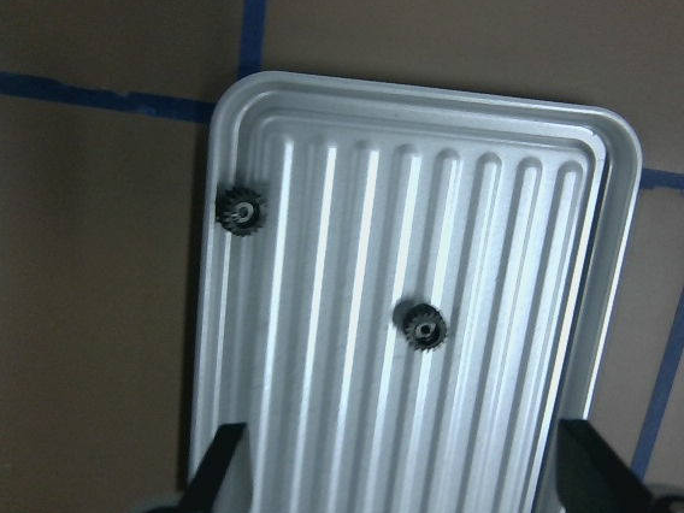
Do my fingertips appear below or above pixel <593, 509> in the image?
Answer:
Above
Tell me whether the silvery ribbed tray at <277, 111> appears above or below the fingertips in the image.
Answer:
Above
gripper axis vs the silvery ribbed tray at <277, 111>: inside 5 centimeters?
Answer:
No
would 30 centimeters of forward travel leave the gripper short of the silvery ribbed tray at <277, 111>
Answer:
No
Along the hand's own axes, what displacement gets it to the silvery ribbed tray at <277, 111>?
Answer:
5.0 centimeters to the left, 10.4 centimeters up and 10.9 centimeters forward
